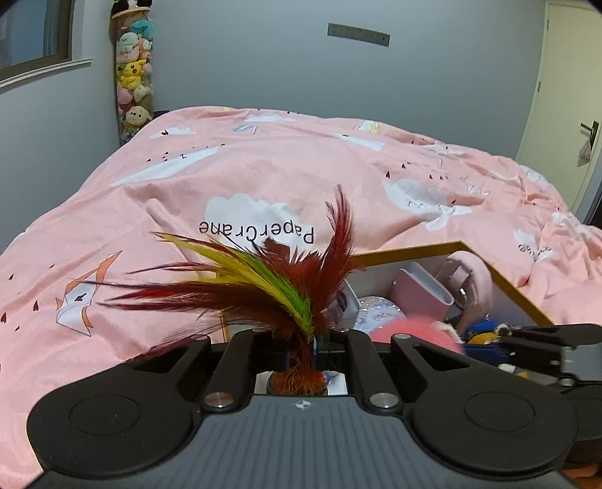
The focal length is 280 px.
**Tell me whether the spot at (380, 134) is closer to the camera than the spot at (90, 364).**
no

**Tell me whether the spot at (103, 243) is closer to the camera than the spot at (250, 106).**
yes

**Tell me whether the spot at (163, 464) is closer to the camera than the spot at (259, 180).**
yes

